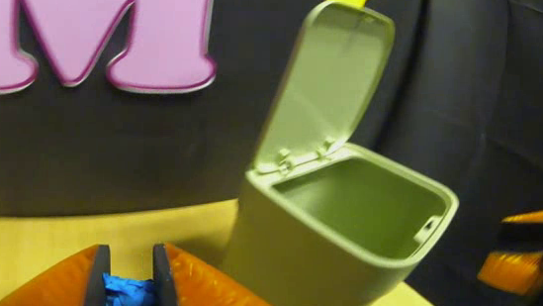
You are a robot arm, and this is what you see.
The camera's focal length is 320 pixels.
### Compared to the spot at (35, 51), how much farther from the lens is the spot at (180, 52)?
11.0 centimetres

### Tell me: the spot at (113, 51) or the spot at (70, 171), which is nearer the camera?
the spot at (113, 51)

### Estimate depth: the spot at (211, 258).
52.6 centimetres

### distance from camera to the spot at (136, 262)?
46.2 centimetres

### quick q: the spot at (163, 76) under 80 centimetres from the cam? True or false?
true

